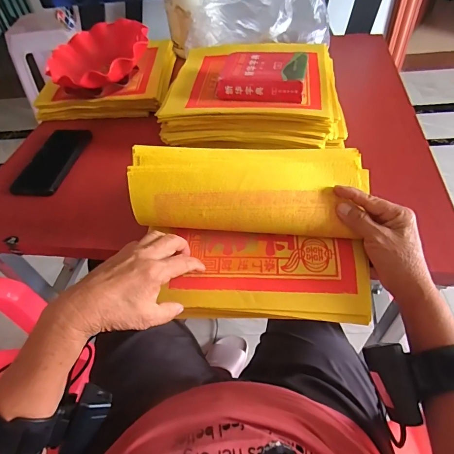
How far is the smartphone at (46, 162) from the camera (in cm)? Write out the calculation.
Edges: (79, 129), (26, 196)
Physical size across the line of sight: about 14.5 cm
Size in the image = sqrt((79 - 26)^2 + (196 - 129)^2) = 85 px
Focal length: about 330 px
Distance = focal length * physical size / size in the image = 330 * 14.5 / 85 = 56.3 cm
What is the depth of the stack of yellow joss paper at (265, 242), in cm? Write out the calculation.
Edges: (129, 191), (369, 191)
Physical size across the line of sight: about 27.6 cm
Size in the image = 369 - 129 = 240 px
Distance = focal length * physical size / size in the image = 330 * 27.6 / 240 = 38.0 cm
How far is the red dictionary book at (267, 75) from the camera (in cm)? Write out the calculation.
Edges: (219, 75), (304, 79)
Physical size across the line of sight: about 13.7 cm
Size in the image = sqrt((304 - 219)^2 + (79 - 75)^2) = 85 px
Distance = focal length * physical size / size in the image = 330 * 13.7 / 85 = 53.2 cm
